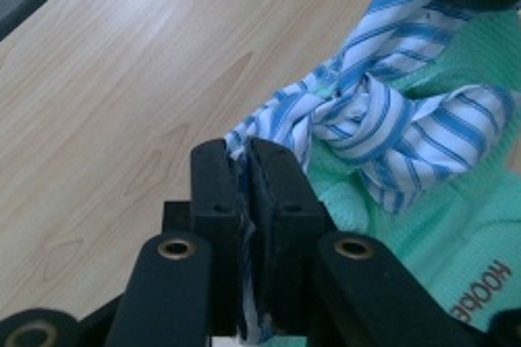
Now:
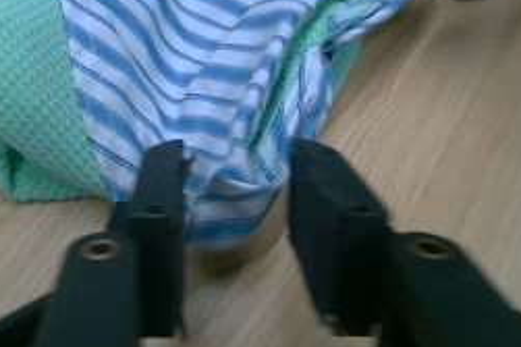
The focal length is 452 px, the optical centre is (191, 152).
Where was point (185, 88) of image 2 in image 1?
out of view
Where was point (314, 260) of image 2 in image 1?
on the gripper
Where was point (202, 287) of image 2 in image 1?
out of view
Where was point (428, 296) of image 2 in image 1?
on the gripper
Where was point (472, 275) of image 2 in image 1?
on the gripper
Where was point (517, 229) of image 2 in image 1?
out of view
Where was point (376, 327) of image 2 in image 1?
on the gripper
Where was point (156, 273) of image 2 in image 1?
on the gripper
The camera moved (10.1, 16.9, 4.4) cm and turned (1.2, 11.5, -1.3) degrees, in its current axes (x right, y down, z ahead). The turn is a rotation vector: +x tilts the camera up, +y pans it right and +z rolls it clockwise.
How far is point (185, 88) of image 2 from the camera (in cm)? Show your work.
Same point in image 1: out of view, so can't triangulate
Depth ≈ 12.5 cm
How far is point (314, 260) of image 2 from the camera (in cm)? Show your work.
Same point in image 1: it moves with the camera, so can't triangulate
Depth ≈ 8.1 cm
